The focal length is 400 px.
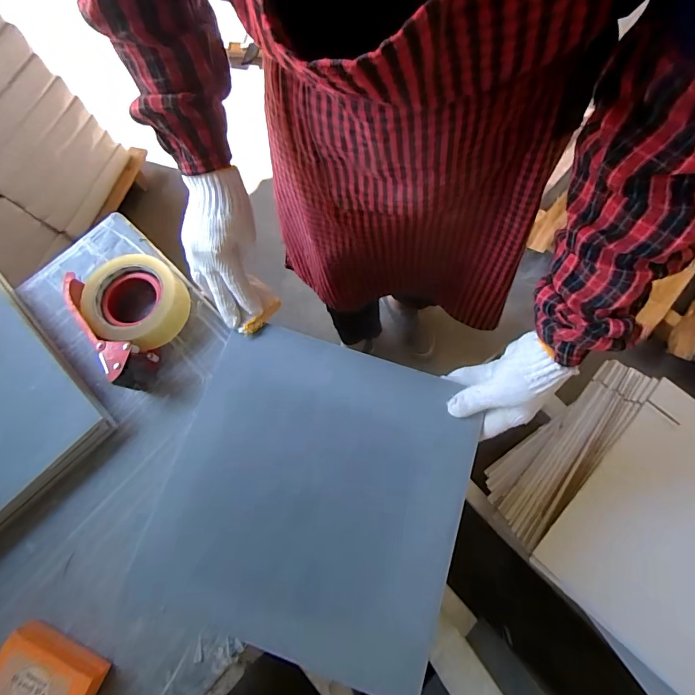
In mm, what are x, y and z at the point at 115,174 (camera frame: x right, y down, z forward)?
(-690, -517, 1151)

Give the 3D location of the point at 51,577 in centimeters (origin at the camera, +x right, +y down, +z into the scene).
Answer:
(-30.9, 23.7, 43.0)

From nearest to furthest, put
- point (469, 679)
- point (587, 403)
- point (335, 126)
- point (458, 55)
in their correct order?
1. point (458, 55)
2. point (335, 126)
3. point (469, 679)
4. point (587, 403)

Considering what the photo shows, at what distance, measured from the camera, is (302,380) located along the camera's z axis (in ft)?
1.54

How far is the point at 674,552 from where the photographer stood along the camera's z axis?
60.0cm

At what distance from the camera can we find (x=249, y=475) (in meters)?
0.45

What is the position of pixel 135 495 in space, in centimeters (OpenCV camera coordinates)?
(-22.9, 15.8, 44.1)

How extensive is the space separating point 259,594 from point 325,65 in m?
0.44

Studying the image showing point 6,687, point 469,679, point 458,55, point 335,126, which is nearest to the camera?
point 458,55

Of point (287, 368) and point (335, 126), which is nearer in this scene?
point (335, 126)

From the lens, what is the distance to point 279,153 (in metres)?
0.47

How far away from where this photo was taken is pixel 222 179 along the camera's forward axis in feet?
1.29

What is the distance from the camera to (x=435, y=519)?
41.4cm

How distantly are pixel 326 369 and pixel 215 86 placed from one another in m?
0.30

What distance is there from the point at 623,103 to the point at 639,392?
594 mm

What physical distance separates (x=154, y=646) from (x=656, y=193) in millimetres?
574

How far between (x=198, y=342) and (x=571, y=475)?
0.62 m

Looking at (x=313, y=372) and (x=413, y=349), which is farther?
(x=413, y=349)

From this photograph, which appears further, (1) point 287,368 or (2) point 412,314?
(2) point 412,314

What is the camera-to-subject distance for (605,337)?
1.044 ft

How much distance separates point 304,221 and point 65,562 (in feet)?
1.58

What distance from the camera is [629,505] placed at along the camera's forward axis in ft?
2.05

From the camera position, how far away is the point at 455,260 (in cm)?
60.0
